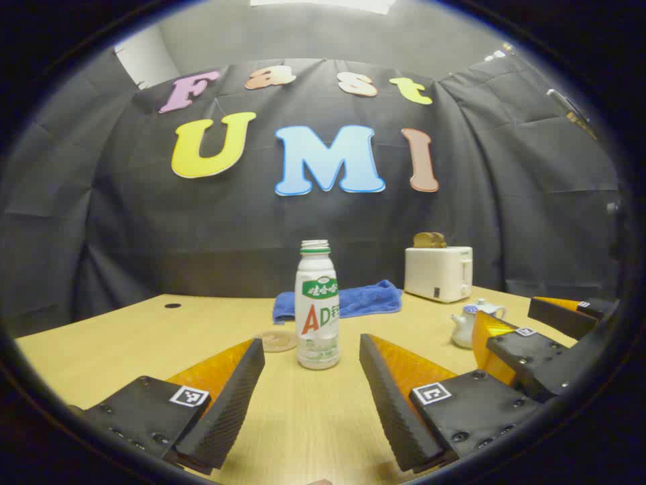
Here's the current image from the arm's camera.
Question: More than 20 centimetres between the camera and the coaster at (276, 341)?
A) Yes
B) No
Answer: A

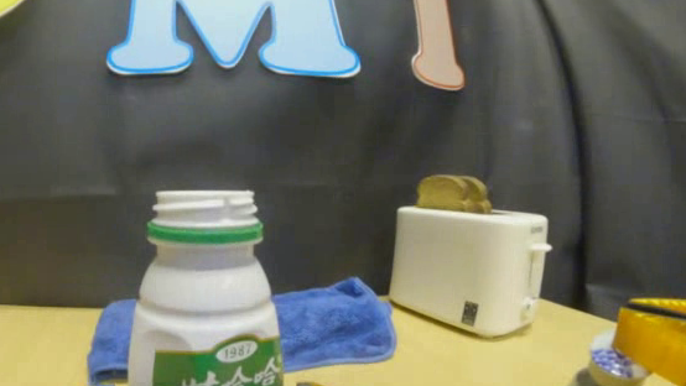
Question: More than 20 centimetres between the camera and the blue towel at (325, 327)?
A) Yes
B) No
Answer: A

